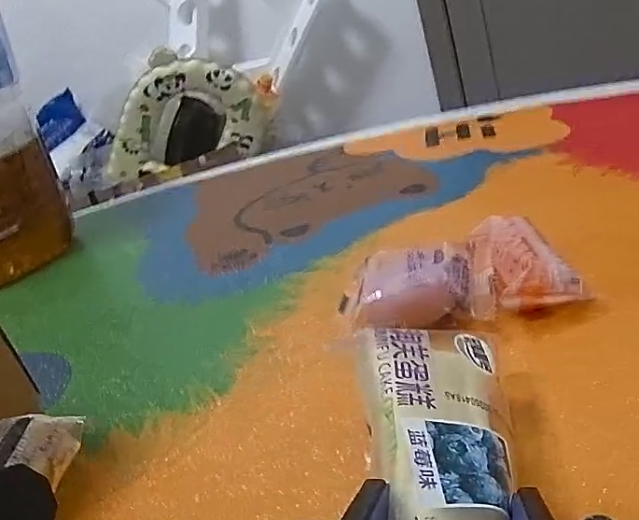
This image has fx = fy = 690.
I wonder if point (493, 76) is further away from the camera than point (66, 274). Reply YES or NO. YES
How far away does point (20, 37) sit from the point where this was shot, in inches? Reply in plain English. It's about 77.8 in away.
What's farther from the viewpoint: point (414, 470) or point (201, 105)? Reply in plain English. I'd go with point (201, 105).
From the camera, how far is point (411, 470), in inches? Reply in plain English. It's about 5.2 in away.
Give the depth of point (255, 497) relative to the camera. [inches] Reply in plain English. 8.9 in, roughly.
